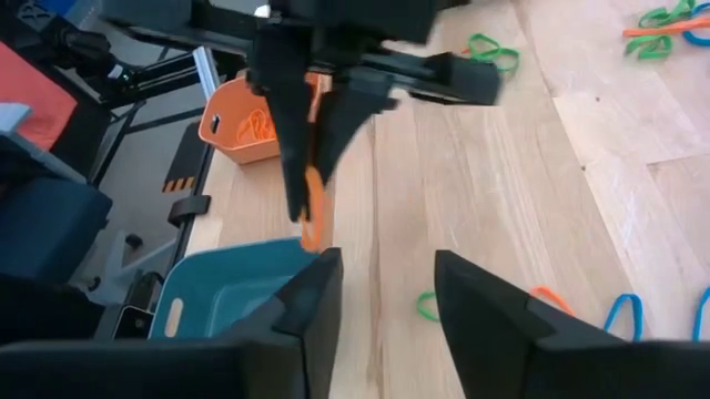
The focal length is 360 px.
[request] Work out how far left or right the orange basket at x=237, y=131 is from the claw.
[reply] 6.7 inches left.
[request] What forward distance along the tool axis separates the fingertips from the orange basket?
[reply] Approximately 15.3 inches.
